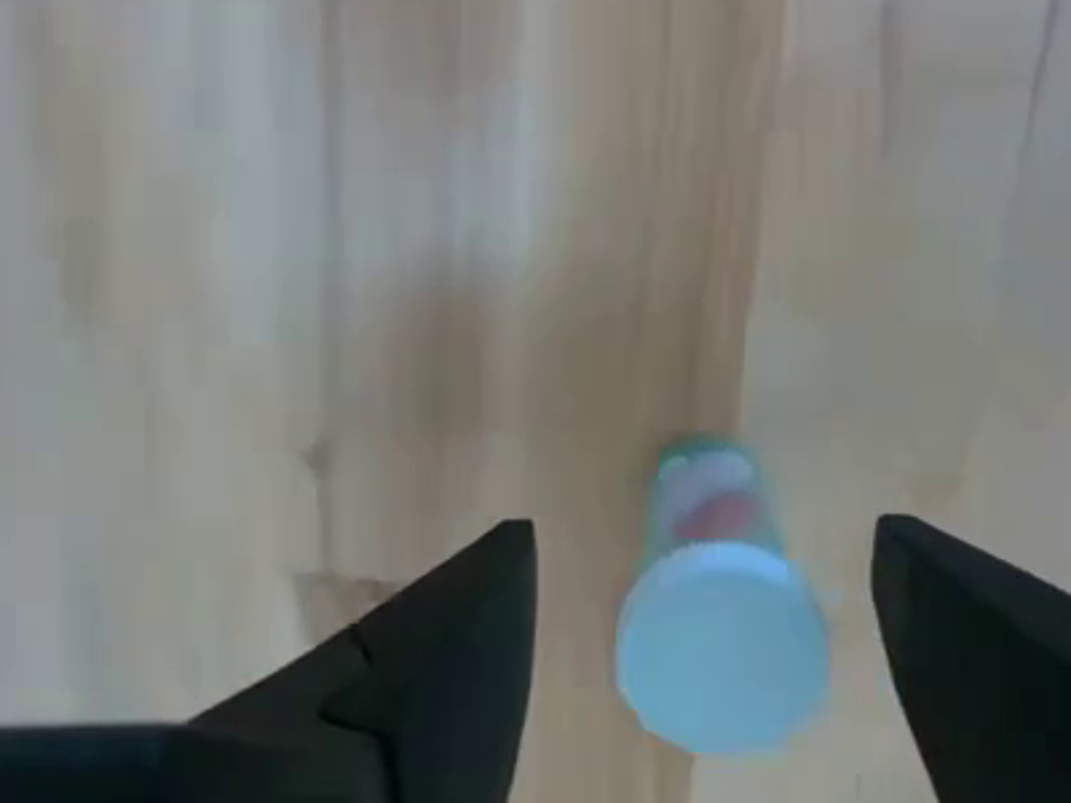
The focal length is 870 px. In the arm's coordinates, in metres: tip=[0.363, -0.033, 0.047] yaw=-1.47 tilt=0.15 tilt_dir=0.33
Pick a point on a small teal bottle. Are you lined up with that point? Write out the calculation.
Small teal bottle: at (713, 619)
Going straight down, the gripper lands at: (704, 558)
Gap right in the picture ≈ 0.001 m
Gap up in the picture ≈ -0.005 m
Picture right, in the arm's axes = (cos(yaw), sin(yaw)) = (cos(-1.47), sin(-1.47)) = (0.101, -0.995)
Picture up, in the arm's axes = (-sin(yaw), cos(yaw)) = (0.995, 0.101)
Move = gap right × picture right + gap up × picture up = 0.001 × (0.101, -0.995) + (-0.005) × (0.995, 0.101) = (-0.005, -0.002) m
Target = tip + move = (0.363, -0.033) + (-0.005, -0.002) = (0.358, -0.035) m
Distance to move = √((-0.005)² + (-0.002)²) = 0.005 m
Lined up (within 0.02 m)? 0.005 < 0.02, so yes
